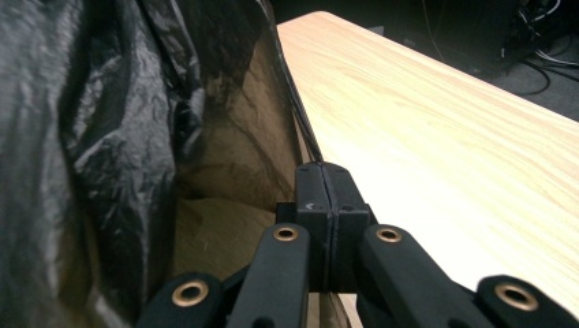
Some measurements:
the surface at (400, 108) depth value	360 millimeters.
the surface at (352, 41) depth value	491 millimeters.
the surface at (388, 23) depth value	1479 millimeters.
